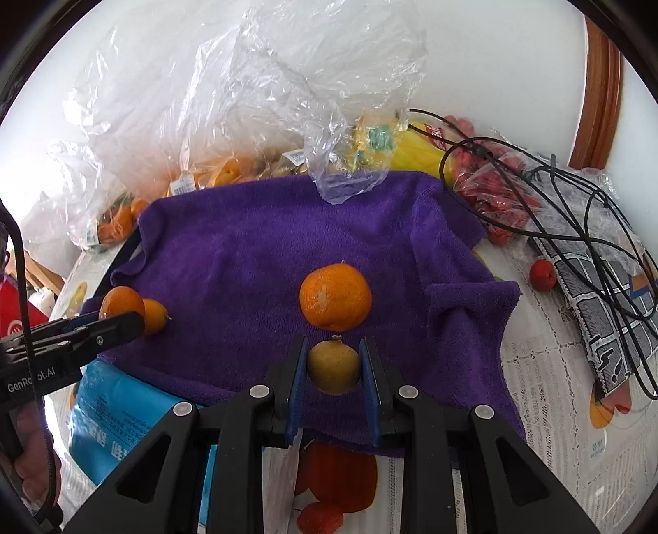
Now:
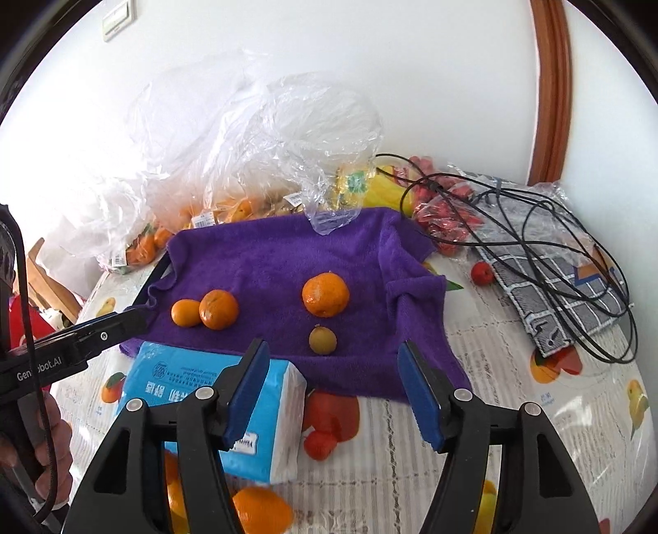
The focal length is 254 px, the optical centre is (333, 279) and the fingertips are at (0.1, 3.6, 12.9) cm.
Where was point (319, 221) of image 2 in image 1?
[329, 184]
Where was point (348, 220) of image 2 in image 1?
[371, 185]
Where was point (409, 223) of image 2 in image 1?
[453, 195]
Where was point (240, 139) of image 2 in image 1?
[225, 78]
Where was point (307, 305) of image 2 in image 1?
[307, 315]
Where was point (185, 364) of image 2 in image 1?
[126, 406]
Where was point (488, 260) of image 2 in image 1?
[550, 257]
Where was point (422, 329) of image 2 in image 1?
[477, 359]
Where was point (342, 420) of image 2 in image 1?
[351, 486]
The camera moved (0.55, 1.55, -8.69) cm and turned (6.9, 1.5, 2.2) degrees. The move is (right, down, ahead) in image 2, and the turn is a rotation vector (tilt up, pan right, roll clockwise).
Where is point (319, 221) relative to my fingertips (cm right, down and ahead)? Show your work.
In image 1: (329, 184)
Lens distortion: small
Without the rotation = (329, 184) rotated by (-6.9, -1.5, -2.2) degrees = (320, 218)
Parallax in y = 218 - 221 = -3 px, too small to triangulate
Depth ≈ 27.2 cm
Right of the camera ≈ -1.5 cm
Down from the camera ≈ -6.4 cm
Offset = (right, down, depth) - fingertips = (-1.5, -6.4, 27.2) - (0.1, 3.6, 12.9) = (-1.6, -10.0, 14.3) cm
Between the fingers? no
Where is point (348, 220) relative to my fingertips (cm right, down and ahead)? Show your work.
In image 1: (371, 185)
Lens distortion: too large to triangulate
Depth ≈ 28.8 cm
Right of the camera ≈ 1.8 cm
Down from the camera ≈ -6.9 cm
Offset = (right, down, depth) - fingertips = (1.8, -6.9, 28.8) - (0.1, 3.6, 12.9) = (1.7, -10.5, 15.9) cm
Between the fingers? no
